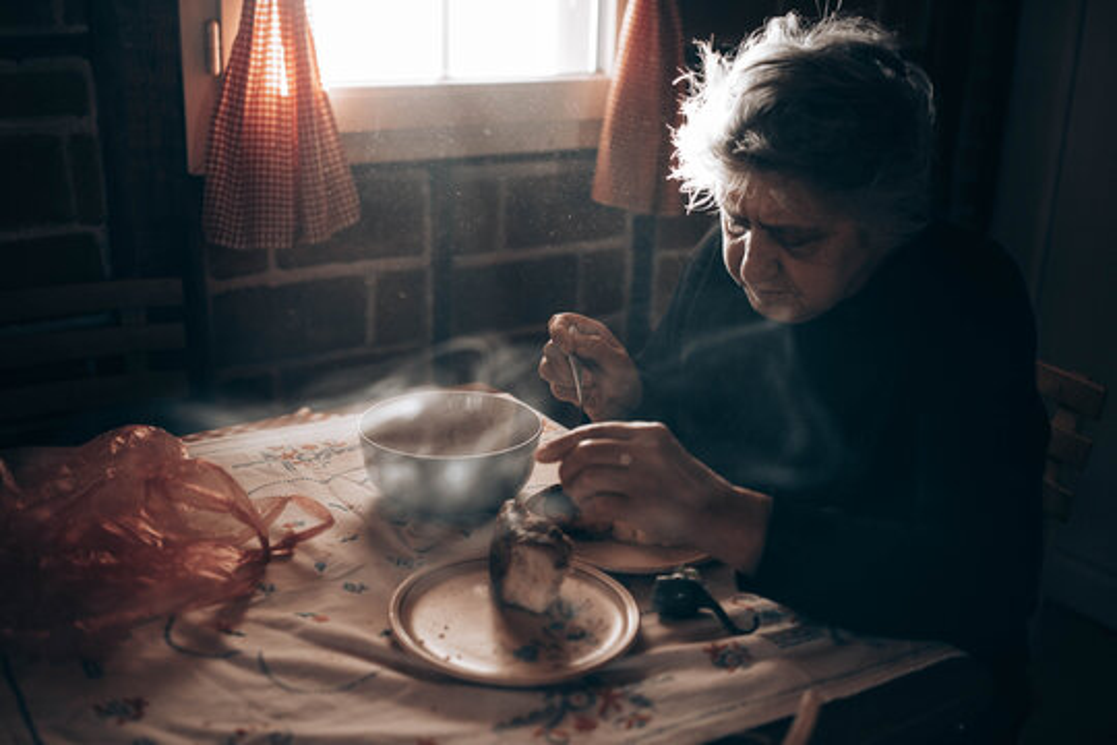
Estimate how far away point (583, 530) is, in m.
1.169
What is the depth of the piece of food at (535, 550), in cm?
100.2
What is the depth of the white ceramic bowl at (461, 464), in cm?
122.3
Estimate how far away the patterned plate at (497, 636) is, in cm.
98.9
